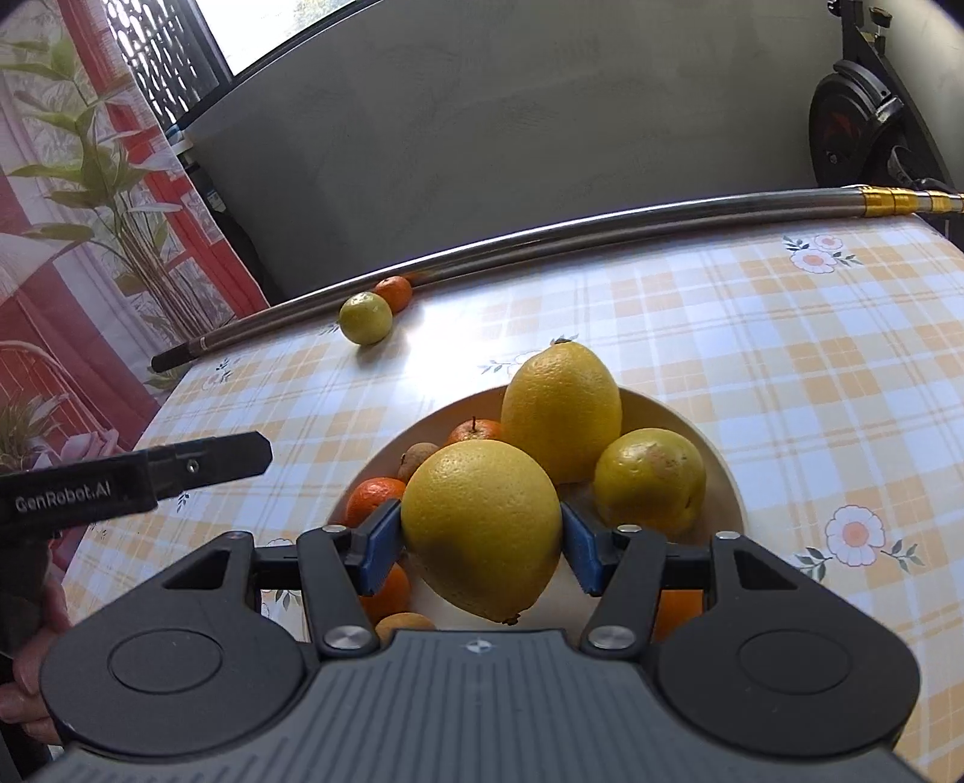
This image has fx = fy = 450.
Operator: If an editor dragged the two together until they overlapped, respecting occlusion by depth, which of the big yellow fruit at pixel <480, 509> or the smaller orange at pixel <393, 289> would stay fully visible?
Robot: the big yellow fruit
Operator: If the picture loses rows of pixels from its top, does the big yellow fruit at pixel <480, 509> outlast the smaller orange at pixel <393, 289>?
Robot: yes
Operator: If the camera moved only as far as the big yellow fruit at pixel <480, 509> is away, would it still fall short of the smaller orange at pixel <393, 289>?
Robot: yes
